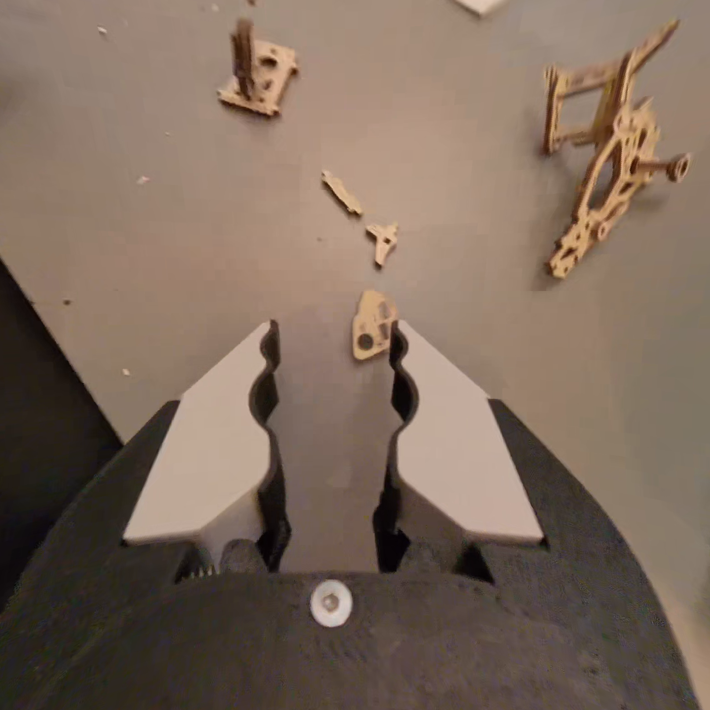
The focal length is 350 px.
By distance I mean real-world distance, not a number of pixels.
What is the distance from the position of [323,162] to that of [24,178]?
160 millimetres

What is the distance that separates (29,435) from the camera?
0.543 feet

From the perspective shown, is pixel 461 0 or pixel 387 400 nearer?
pixel 387 400

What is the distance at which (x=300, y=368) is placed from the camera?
0.167 m

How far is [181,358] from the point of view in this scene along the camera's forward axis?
0.163 meters

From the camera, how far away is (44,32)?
0.205m

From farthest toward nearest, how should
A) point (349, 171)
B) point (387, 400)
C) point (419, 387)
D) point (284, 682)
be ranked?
point (349, 171), point (387, 400), point (419, 387), point (284, 682)

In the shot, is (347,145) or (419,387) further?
(347,145)

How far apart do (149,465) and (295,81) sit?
23.1cm

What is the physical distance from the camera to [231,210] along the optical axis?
185 millimetres

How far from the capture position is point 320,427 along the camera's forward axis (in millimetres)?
161

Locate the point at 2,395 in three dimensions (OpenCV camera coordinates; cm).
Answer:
(-16.7, 1.9, 15.8)

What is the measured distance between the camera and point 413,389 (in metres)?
0.097

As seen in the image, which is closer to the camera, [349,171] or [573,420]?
[573,420]

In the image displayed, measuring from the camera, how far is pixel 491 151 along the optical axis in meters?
0.207

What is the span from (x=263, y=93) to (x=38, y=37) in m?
0.143

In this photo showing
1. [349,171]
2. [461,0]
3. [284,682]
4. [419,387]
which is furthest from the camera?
[461,0]

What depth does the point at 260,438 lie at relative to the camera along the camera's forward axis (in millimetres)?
79

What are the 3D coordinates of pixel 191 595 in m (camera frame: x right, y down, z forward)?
(-0.023, 0.034, 0.048)

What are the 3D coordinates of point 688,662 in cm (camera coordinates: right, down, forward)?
(13.3, 12.4, 14.9)

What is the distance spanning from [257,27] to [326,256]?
0.162m

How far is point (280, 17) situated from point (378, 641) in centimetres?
30.8

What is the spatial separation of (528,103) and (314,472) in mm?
243
